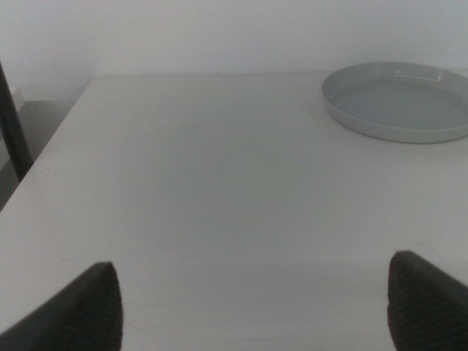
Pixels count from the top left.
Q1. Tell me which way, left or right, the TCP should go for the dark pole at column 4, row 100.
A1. I'd say left.

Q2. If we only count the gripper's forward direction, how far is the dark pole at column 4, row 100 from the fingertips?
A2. Around 30.8 centimeters to go.

